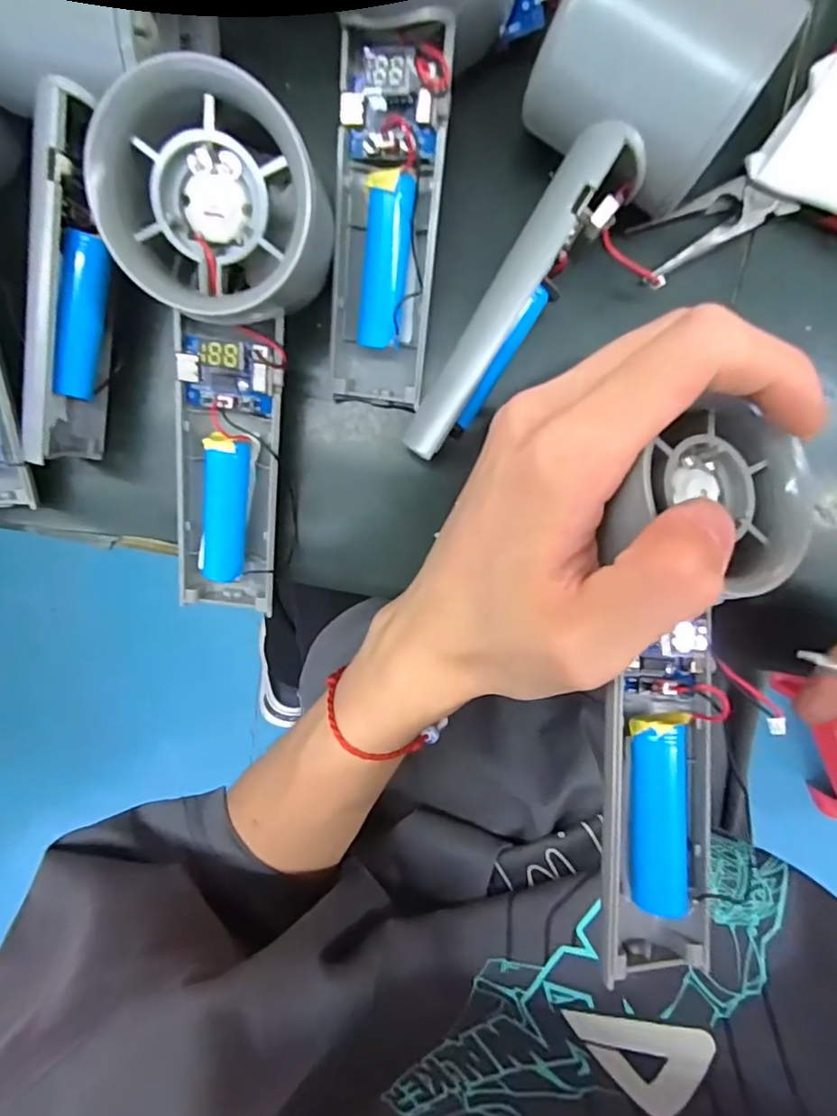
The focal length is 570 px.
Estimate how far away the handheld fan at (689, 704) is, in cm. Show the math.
Edges: (741, 399), (603, 980)
Real size ≈ 16.5 cm
Size in the image = √((741 - 603)² + (980 - 399)²) = 597 px
Depth = focal length × real size / size in the image = 570 × 16.5 / 597 = 15.8 cm
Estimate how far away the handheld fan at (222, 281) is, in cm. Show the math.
Edges: (139, 64), (270, 610)
Real size ≈ 18.7 cm
Size in the image = √((270 - 139)² + (610 - 64)²) = 561 px
Depth = focal length × real size / size in the image = 570 × 18.7 / 561 = 19.0 cm
